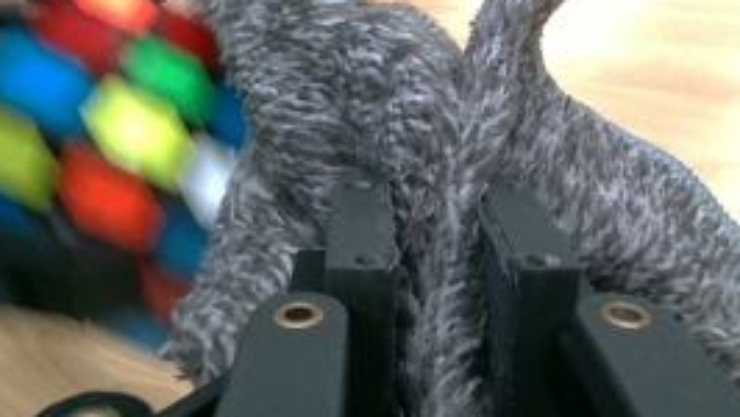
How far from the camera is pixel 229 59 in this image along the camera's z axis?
11.9cm

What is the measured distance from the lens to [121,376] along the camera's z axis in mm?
255

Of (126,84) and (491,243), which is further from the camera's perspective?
(126,84)

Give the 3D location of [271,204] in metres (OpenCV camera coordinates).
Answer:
(-0.018, -0.001, 0.109)

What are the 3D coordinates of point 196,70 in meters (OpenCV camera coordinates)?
(-0.036, -0.028, 0.124)

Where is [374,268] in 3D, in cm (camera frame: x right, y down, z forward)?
(0.1, 0.7, 7.5)

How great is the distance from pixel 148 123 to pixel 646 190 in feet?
0.317

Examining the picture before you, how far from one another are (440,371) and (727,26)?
380mm

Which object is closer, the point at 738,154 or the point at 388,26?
the point at 388,26

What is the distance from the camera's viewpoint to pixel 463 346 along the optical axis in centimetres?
8.7

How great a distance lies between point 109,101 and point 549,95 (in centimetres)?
8.3

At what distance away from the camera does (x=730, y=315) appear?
0.104m

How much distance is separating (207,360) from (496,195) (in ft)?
0.171

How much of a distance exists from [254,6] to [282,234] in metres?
0.049

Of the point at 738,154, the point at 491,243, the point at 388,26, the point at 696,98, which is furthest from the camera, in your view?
the point at 696,98

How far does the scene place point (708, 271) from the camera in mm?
107

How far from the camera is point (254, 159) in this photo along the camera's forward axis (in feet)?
0.373

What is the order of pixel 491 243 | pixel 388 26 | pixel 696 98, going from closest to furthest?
pixel 491 243 → pixel 388 26 → pixel 696 98

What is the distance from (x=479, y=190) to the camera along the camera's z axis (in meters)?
0.093

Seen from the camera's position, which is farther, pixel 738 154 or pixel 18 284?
pixel 738 154

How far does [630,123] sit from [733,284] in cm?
22.9

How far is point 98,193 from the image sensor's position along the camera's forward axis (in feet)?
0.370

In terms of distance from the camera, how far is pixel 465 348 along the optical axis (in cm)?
8.7
